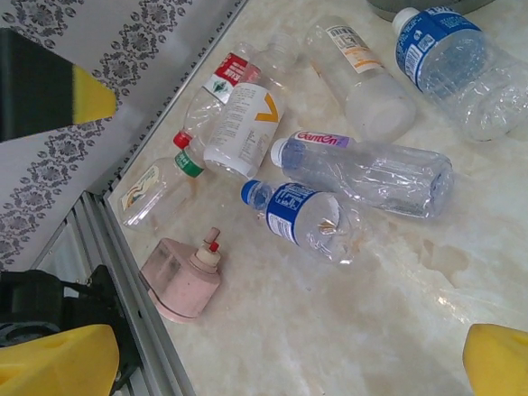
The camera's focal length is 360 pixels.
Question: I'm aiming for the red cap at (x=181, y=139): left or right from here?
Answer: left

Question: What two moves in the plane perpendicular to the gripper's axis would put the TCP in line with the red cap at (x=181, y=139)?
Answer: left: 5.8 in, then down: 2.2 in

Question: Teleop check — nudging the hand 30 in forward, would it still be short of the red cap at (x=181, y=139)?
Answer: no

